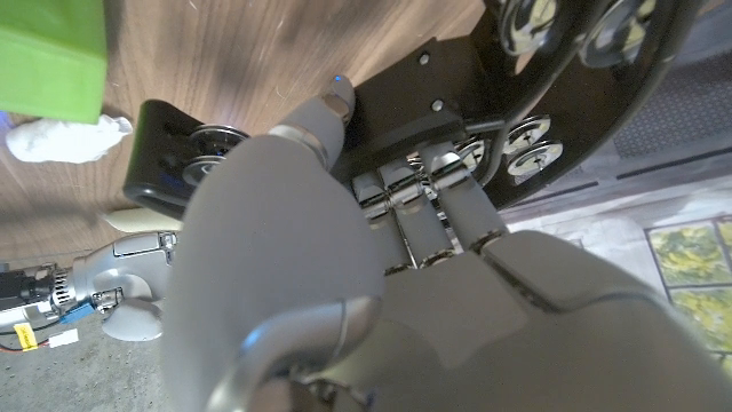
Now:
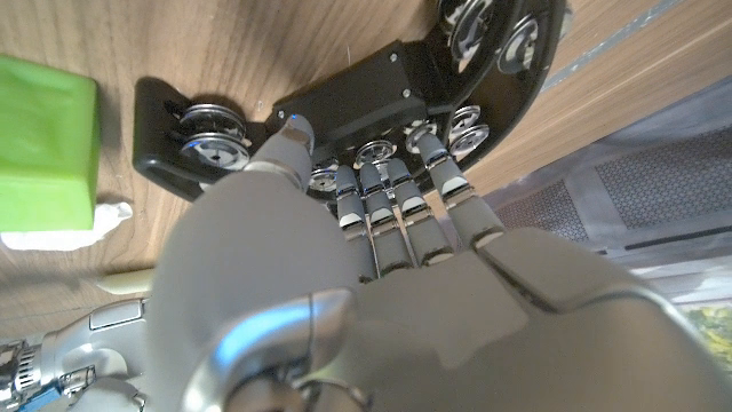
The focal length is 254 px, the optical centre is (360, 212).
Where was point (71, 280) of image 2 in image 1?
[81, 214]
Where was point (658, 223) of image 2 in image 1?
[651, 151]
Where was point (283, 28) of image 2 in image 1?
out of view
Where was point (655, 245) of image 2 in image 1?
[646, 173]
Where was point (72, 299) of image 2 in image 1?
[83, 238]
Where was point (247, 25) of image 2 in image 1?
out of view
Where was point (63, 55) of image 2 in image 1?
out of view
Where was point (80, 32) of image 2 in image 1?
out of view
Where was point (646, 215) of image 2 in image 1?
[641, 144]
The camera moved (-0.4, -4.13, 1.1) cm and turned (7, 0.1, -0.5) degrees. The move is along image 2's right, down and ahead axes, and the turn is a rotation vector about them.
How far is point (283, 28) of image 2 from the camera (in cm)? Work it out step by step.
Same point in image 1: out of view, so can't triangulate
Depth ≈ 12.5 cm
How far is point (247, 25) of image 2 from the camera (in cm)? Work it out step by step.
Same point in image 1: out of view, so can't triangulate
Depth ≈ 12.0 cm
